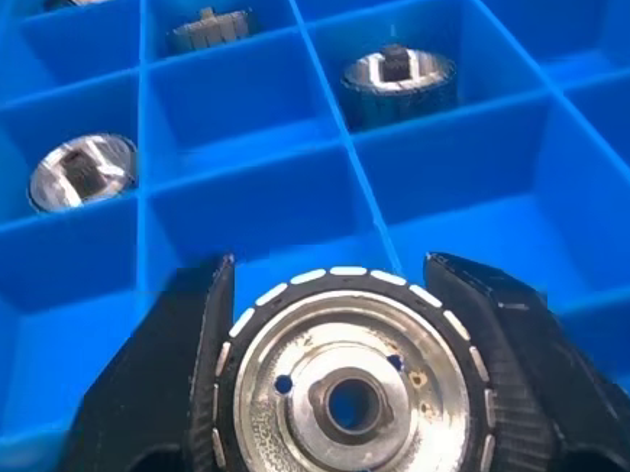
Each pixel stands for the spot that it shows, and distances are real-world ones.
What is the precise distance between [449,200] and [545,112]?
0.03 m

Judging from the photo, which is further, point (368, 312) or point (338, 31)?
point (338, 31)

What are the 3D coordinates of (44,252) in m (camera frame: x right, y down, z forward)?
(-0.071, 0.004, 0.143)

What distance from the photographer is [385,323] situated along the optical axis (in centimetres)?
8.3

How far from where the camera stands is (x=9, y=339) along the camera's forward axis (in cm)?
14.7

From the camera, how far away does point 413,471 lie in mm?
78

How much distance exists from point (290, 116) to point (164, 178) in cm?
5.5

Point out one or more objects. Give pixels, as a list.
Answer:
- held roller (352, 410)

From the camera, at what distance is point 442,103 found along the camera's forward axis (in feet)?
0.55

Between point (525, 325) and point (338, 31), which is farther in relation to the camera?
point (338, 31)

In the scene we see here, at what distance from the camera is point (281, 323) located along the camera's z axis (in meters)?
0.08

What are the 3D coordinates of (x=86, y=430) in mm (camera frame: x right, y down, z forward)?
(-26, 23, 64)

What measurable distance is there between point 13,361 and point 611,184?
0.15 metres

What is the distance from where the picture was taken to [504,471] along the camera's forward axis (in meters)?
0.08

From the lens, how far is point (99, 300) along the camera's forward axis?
159 millimetres

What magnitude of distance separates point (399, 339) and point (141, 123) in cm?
10.6

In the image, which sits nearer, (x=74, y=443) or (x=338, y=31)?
(x=74, y=443)

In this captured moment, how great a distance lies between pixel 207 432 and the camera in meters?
0.07
